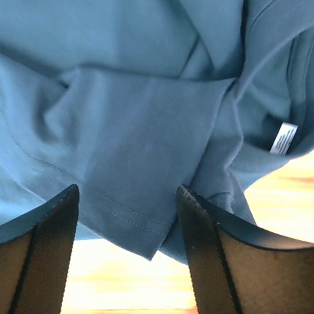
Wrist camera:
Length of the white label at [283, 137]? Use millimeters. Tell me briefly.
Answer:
Looks like 22 mm.
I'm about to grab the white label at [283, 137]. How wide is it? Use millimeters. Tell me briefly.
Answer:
11 mm wide.
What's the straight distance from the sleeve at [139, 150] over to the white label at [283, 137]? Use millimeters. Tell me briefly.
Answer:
Just about 98 mm.
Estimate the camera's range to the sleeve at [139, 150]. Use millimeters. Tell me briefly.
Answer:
About 165 mm.
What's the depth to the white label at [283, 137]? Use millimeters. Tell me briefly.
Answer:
Estimated at 169 mm.
